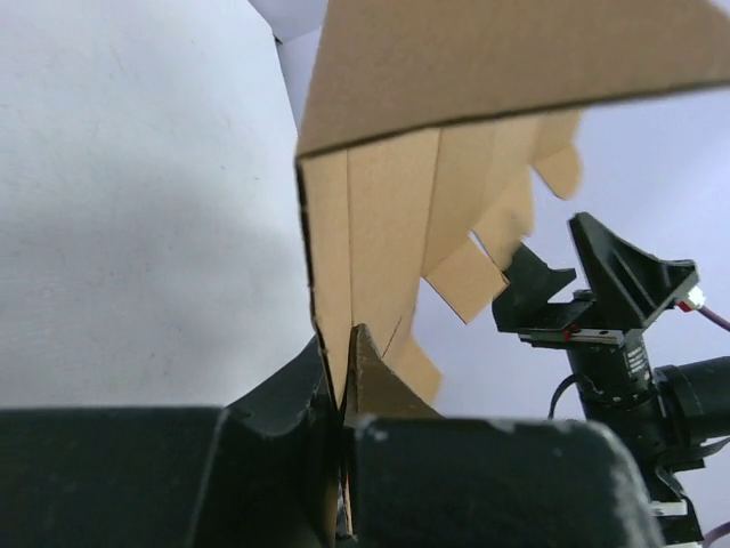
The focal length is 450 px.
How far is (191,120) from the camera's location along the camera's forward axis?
17.86 inches

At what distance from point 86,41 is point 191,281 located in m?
0.201

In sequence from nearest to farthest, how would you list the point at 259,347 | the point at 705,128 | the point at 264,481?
the point at 264,481
the point at 259,347
the point at 705,128

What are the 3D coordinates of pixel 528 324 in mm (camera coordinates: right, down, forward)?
(132, 36, 355)

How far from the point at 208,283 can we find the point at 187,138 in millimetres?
149

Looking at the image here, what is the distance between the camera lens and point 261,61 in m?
0.692

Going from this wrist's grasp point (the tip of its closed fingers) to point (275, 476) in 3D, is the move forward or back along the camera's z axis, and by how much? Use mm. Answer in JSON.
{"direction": "back", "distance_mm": 100}

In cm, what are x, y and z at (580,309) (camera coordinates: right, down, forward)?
(15.8, 2.2, 32.5)

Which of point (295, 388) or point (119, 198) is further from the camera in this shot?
point (119, 198)

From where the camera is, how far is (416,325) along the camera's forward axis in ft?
2.533

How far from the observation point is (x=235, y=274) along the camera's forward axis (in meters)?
0.460

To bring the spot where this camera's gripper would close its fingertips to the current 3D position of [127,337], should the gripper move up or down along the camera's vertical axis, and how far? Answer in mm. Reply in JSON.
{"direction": "down", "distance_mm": 23}

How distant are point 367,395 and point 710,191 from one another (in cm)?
74.4

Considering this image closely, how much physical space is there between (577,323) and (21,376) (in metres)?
0.349

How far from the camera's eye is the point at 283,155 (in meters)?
0.675

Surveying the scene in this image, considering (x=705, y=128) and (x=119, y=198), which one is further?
(x=705, y=128)

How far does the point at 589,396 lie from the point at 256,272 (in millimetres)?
348

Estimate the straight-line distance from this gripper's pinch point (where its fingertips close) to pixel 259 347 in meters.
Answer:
0.338

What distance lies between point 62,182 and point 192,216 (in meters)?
0.133

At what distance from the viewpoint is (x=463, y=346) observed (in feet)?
2.461

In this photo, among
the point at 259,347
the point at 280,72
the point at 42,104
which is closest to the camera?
the point at 42,104

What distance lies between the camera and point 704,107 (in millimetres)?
628

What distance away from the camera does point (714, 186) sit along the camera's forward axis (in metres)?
0.624

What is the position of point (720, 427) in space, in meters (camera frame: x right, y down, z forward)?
(0.262, 0.108, 0.324)

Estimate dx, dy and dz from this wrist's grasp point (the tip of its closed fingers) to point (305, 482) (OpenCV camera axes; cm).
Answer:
(-0.3, 1.0, -9.0)

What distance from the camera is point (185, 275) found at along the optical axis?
0.381 m
